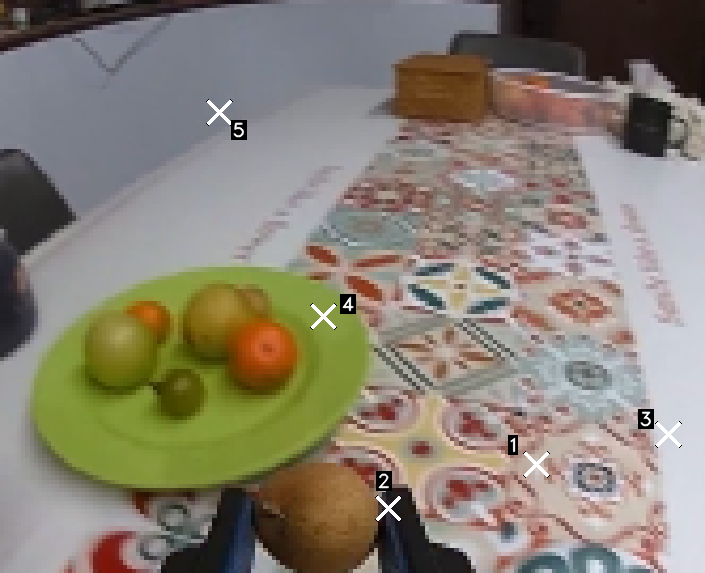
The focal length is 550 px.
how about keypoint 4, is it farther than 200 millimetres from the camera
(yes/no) yes
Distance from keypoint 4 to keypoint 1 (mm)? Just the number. 172
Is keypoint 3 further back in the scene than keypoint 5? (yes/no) no
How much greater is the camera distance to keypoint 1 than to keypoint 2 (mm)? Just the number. 174
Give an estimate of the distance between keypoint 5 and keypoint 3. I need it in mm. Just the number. 1742
